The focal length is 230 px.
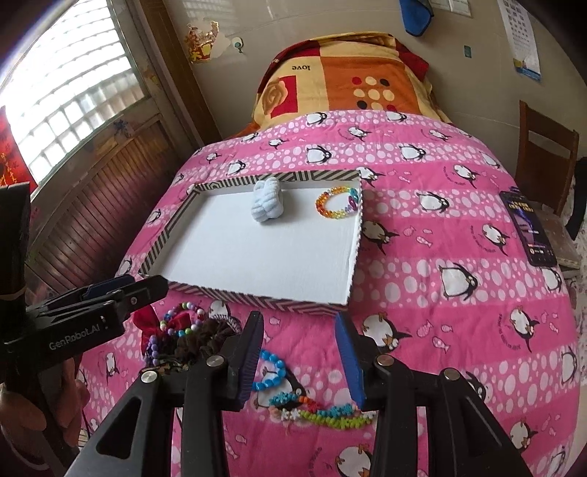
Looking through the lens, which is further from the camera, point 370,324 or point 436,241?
point 436,241

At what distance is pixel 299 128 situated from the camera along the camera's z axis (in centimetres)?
48.3

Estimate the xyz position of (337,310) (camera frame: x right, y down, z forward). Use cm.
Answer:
(4.1, 4.9, 21.4)

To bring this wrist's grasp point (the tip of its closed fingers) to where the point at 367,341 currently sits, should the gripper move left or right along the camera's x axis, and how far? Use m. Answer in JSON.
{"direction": "right", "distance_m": 0.030}

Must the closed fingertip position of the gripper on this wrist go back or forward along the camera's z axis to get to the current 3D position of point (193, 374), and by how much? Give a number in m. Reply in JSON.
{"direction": "back", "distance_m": 0.063}

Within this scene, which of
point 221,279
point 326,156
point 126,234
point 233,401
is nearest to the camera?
point 233,401

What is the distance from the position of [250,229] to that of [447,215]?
30.4 cm

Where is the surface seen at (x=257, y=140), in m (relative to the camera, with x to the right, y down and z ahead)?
(-0.099, -0.312, 0.526)

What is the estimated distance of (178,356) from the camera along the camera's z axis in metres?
0.216

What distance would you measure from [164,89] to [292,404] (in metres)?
0.961

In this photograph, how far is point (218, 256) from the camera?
1.079ft

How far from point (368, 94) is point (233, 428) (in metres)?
0.720

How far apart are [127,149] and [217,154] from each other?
0.300 meters

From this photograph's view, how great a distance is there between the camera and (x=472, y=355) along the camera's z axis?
0.166 metres

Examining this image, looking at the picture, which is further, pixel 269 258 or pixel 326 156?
pixel 326 156

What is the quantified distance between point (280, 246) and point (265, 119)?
479 millimetres

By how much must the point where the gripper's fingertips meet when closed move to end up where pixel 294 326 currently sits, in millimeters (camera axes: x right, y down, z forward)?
(-2, 36, 110)

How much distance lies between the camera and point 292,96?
506 mm

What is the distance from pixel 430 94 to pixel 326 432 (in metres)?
0.866

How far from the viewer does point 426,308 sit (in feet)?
0.699

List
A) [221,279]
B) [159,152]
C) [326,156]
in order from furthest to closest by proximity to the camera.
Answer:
1. [159,152]
2. [326,156]
3. [221,279]

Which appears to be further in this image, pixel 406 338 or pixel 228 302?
pixel 228 302

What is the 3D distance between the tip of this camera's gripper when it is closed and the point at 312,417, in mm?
115

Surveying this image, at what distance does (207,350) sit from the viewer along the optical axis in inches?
8.08

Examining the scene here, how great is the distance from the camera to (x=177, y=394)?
0.203 ft

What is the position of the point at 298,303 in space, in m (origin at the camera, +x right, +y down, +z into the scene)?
(0.003, 0.042, 0.218)

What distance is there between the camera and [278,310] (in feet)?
0.834
